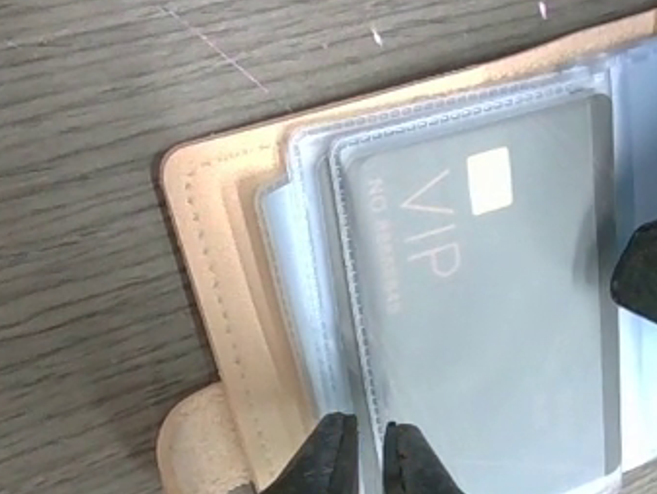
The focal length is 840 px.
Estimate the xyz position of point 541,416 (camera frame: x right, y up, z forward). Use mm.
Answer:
(45, -36, 172)

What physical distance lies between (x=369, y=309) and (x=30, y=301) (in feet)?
0.18

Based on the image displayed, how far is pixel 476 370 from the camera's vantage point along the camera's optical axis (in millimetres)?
162

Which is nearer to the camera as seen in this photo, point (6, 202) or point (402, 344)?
point (6, 202)

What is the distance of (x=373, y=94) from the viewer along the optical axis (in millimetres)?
146

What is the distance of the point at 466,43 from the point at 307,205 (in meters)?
0.04

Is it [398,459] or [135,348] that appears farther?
[135,348]

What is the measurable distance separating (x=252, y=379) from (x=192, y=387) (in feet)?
0.04

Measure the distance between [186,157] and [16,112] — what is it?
2.5cm

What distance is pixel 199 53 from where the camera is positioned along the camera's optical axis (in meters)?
0.14

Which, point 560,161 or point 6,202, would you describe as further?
point 560,161

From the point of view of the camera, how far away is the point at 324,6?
0.464 ft

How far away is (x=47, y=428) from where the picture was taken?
0.459 feet

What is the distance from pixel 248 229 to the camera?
0.14m

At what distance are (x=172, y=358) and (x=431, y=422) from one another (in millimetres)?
52

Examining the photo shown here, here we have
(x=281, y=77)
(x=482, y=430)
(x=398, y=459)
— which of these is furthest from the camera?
(x=482, y=430)

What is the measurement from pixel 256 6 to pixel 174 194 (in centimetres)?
3.2

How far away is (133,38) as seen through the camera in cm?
13.1

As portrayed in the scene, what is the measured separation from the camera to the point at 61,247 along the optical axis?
134mm

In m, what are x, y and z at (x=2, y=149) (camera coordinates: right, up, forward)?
(-0.047, 0.014, 0.127)

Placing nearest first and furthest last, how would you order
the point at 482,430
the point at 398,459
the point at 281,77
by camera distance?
1. the point at 398,459
2. the point at 281,77
3. the point at 482,430

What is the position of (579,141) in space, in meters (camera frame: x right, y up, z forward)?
(0.047, 0.019, 0.158)

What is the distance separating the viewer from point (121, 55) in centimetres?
13.0
